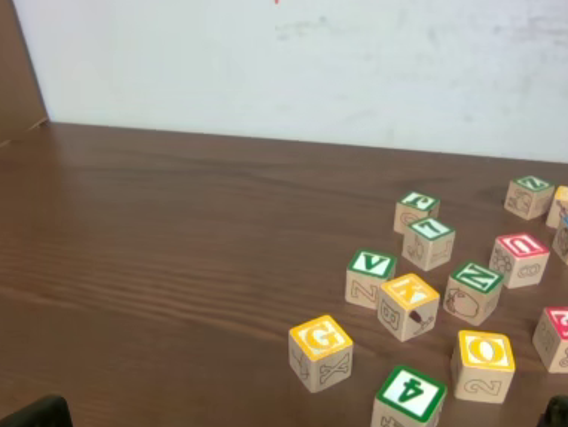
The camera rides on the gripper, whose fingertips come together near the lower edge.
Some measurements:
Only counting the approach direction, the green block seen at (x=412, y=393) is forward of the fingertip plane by 13.0 centimeters.
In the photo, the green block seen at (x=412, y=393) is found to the right of the gripper.
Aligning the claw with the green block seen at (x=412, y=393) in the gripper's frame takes 6.0 centimeters right and 11.0 centimeters down.
